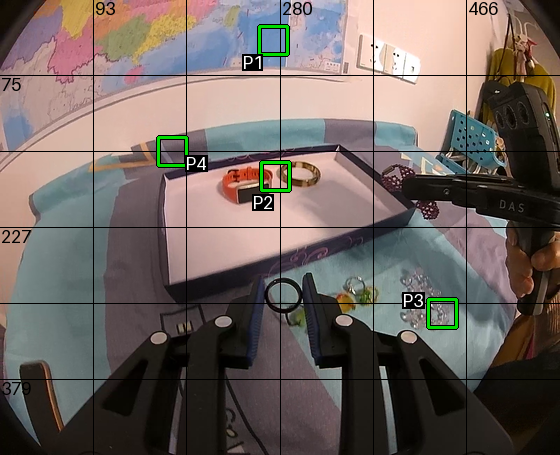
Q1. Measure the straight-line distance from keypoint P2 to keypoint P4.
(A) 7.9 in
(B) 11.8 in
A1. A

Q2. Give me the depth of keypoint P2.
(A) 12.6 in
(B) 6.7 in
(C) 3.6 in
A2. A

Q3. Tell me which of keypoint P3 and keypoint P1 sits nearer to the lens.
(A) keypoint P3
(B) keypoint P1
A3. A

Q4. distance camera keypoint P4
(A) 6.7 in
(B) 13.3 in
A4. B

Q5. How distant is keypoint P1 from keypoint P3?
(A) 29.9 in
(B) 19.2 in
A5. B

